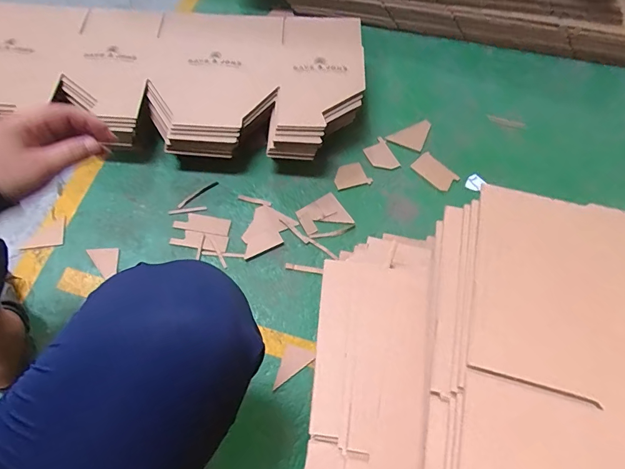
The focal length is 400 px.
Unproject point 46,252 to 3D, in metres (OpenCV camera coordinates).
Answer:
(-0.553, 0.039, 0.785)

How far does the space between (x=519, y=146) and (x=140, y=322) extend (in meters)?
1.089

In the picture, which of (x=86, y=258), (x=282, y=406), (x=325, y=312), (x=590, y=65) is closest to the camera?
(x=325, y=312)

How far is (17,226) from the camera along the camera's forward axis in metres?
0.786

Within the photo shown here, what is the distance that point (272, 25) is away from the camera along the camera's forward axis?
3.380 feet

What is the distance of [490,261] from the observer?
0.378 meters

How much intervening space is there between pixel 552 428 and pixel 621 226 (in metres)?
0.211

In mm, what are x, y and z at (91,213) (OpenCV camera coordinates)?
(-488, -46, 843)

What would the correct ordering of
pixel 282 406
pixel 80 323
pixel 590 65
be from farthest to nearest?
1. pixel 590 65
2. pixel 282 406
3. pixel 80 323

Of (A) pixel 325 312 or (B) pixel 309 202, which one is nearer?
(A) pixel 325 312

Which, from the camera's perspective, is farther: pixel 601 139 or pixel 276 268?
pixel 601 139

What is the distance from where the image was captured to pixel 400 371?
39.3 centimetres

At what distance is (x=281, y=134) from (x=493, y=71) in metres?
0.761

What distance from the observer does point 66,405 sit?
0.322 m

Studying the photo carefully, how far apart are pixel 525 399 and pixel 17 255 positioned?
35.15 inches

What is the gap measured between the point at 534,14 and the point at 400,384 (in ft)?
4.188

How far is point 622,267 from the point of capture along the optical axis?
0.388 m

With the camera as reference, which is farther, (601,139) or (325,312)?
(601,139)

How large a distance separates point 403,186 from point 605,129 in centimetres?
63.9

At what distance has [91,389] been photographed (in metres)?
0.328

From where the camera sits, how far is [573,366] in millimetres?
344

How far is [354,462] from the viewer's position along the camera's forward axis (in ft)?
1.179

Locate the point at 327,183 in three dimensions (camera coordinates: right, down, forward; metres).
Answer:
(0.032, -0.118, 0.940)
